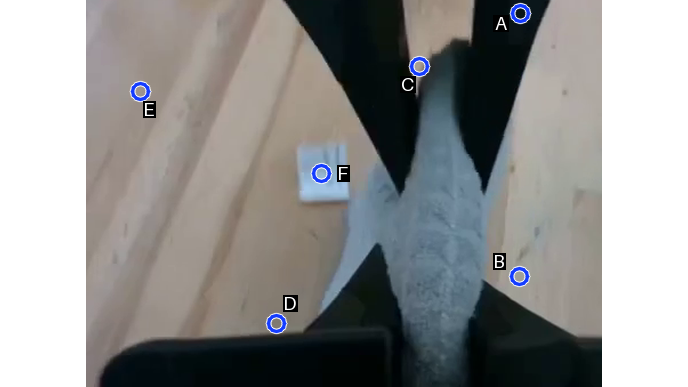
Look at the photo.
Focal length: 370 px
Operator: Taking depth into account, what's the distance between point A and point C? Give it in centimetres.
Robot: about 24.1 centimeters
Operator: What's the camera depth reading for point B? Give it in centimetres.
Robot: about 22.9 centimeters
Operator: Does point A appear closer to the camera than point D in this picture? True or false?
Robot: true
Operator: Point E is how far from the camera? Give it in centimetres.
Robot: about 31.0 centimeters
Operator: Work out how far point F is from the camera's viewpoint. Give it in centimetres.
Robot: about 26.8 centimeters
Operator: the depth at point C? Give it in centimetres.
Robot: about 29.2 centimeters
